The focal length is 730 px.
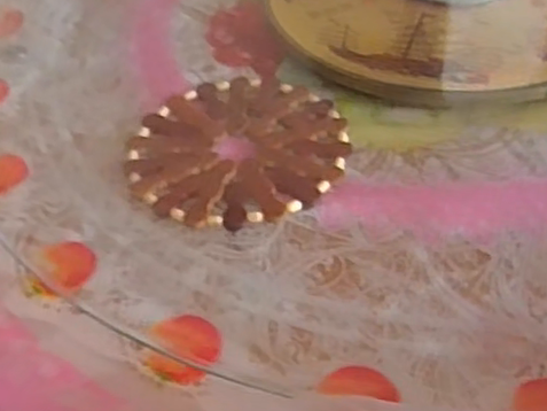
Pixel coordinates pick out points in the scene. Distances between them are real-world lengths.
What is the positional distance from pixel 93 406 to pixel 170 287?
0.274 ft

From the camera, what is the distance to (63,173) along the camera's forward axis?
54.0 cm

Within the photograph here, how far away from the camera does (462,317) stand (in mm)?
417

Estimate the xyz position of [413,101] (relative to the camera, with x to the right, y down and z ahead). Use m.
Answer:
(0.105, -0.077, 0.544)

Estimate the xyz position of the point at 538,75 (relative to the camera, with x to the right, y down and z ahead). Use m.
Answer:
(0.194, -0.095, 0.530)

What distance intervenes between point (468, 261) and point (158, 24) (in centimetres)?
36.6

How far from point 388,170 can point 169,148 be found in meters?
0.158

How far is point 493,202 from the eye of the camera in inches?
18.50

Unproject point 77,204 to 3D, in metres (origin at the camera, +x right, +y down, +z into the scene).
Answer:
(-0.134, 0.000, 0.514)

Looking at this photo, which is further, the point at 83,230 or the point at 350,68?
the point at 350,68

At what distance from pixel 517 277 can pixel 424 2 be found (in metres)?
0.272

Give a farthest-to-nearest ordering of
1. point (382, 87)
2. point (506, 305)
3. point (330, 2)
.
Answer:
point (330, 2) → point (382, 87) → point (506, 305)

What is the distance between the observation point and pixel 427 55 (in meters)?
0.556

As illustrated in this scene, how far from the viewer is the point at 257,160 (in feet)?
1.693

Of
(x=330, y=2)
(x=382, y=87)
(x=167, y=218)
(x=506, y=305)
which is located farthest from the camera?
(x=330, y=2)

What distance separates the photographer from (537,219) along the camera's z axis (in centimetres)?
45.7

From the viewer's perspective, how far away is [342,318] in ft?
1.393

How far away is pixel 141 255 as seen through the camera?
1.567ft

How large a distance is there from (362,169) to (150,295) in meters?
0.168

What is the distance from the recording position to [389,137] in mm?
529

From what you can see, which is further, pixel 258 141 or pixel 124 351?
pixel 258 141

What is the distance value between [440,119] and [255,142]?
0.137m

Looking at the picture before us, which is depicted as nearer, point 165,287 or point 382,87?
point 165,287
